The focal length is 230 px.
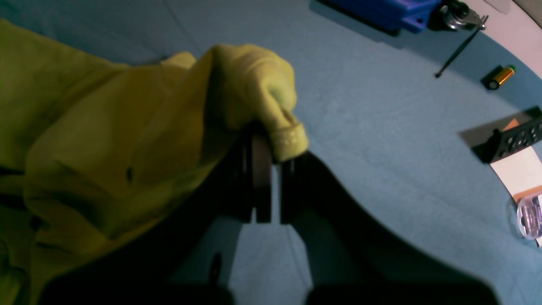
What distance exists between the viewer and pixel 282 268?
0.21m

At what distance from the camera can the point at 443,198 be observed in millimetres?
249

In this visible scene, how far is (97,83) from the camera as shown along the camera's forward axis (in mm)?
195

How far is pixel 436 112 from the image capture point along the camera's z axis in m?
0.27

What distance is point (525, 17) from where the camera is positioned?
341 mm

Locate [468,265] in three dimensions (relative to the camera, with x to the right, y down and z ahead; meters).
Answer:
(0.204, 0.117, 0.238)

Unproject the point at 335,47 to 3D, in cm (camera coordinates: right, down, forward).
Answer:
(7.4, -12.2, 27.0)

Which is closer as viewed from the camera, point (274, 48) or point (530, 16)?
point (274, 48)

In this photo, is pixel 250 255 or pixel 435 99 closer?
pixel 250 255

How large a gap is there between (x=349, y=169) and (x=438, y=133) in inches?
4.90

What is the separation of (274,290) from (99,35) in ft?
0.97

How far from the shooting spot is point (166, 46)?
240 millimetres

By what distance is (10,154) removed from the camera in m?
0.17

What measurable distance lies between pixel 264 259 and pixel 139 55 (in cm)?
23.3

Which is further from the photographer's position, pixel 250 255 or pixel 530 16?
pixel 530 16

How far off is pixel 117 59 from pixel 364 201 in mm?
284

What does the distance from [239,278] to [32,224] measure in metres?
0.16

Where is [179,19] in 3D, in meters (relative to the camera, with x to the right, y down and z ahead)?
(-0.099, -0.143, 0.249)

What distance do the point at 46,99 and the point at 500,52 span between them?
1.718 ft

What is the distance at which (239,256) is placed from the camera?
8.01 inches

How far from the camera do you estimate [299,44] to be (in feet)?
0.86
